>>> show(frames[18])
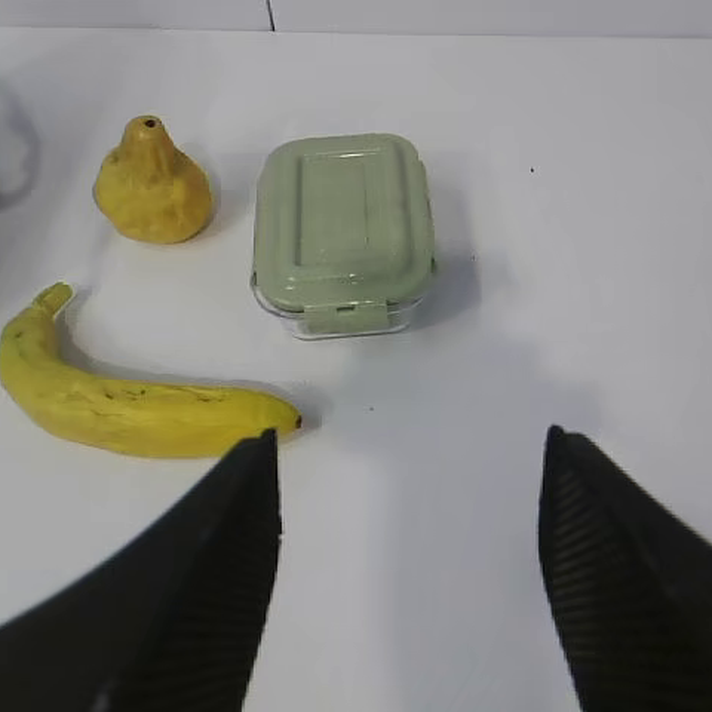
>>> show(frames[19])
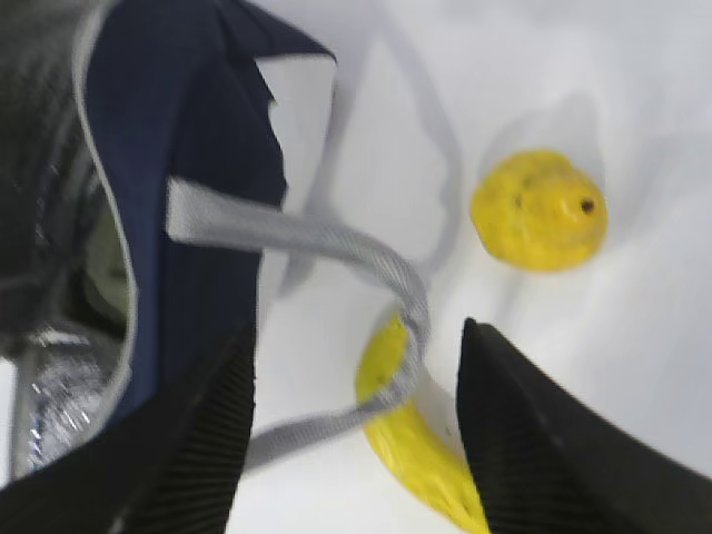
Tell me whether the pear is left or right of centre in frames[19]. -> Right
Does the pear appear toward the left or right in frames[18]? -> Left
